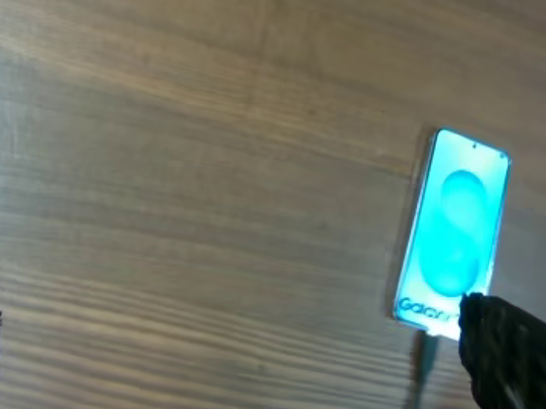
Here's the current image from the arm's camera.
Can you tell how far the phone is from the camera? 360 millimeters.
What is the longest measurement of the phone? 148 millimeters.
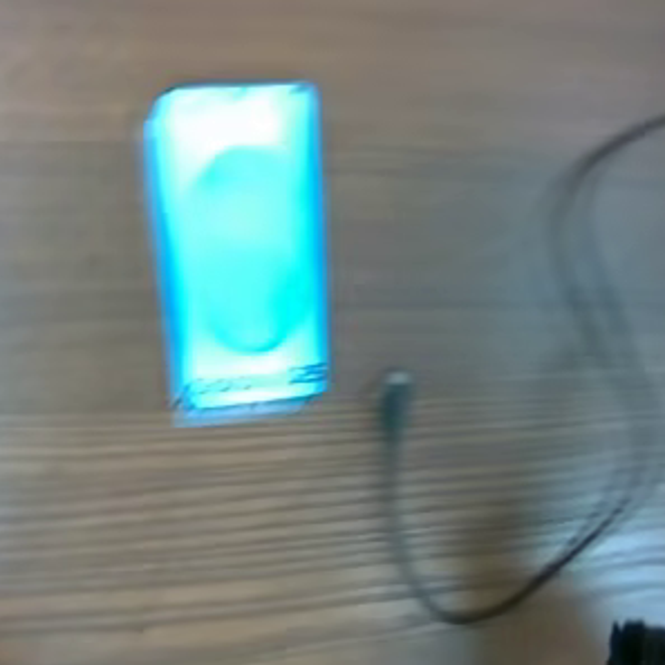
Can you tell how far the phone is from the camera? 320 millimeters.
